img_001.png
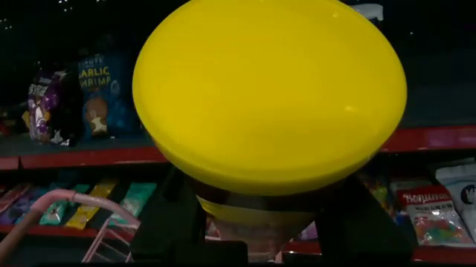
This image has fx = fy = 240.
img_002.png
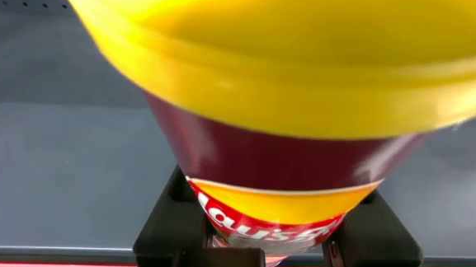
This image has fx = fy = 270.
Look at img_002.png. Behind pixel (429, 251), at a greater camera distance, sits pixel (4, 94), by 6.4 cm.
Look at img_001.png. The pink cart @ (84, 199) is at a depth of 56.5 cm.
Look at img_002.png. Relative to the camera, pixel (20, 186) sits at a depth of 21.3 cm.
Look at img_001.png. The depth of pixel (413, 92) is 47.3 cm.
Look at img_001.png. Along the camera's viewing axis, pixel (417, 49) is 60.1 cm out.
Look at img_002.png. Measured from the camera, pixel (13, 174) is 21.9 cm away.
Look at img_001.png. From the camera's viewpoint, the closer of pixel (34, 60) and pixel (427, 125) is pixel (427, 125).
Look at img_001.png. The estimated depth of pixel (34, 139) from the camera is 79.8 cm.
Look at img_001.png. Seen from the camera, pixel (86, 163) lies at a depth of 64.6 cm.
